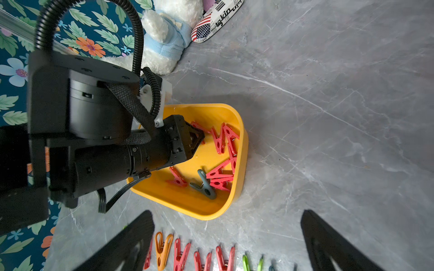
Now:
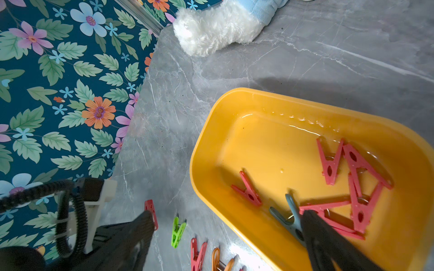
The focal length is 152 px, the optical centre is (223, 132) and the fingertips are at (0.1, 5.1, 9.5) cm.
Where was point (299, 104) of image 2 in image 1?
[198, 107]
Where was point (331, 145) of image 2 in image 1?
[217, 130]
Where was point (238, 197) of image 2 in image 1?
[171, 187]
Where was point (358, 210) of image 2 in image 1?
[233, 161]
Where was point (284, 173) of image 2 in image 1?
[198, 157]
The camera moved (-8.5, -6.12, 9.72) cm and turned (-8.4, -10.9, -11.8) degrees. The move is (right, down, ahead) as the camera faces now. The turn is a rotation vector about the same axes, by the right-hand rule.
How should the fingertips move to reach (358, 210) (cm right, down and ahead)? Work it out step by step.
Match in image 1: (233, 161)
Lens distortion: small
Corrected for the turn = (233, 161) rotated by (8.4, 10.9, 11.8) degrees = (258, 143)
Shift in x = 258 - 358 = -100 px
Pixels from centre = 258 - 223 = 35 px
Depth = (focal length * move right - pixels from centre * move ahead) / shift = (152 * (-8.5) - 35 * 9.72) / (-100) = (-1292 - 340.2) / (-100) = -1632.2 / (-100) = 16.3 cm
Right of the camera: about 14.5 cm
Down from the camera: about 7.9 cm
From the fingertips = (right, down, depth) - fingertips = (14.5, 7.9, 16.3) - (0.1, 5.1, 9.5) = (14.4, 2.8, 6.8) cm
Is that point where the fingertips would close? no
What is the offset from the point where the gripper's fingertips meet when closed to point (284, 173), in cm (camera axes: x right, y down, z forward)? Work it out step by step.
Match in image 1: (198, 157)
Lens distortion: small
Corrected for the turn = (198, 157) rotated by (8.4, 10.9, 11.8) degrees = (225, 132)
Shift in x = 225 - 284 = -59 px
Pixels from centre = 225 - 223 = 2 px
Depth = (focal length * move right - pixels from centre * move ahead) / shift = (152 * (-8.5) - 2 * 9.72) / (-59) = (-1292 - 19.44) / (-59) = -1311.44 / (-59) = 22.2 cm
Right of the camera: about 9.0 cm
Down from the camera: about 5.6 cm
From the fingertips = (right, down, depth) - fingertips = (9.0, 5.6, 22.2) - (0.1, 5.1, 9.5) = (8.9, 0.5, 12.7) cm
Is that point where the fingertips would close? no
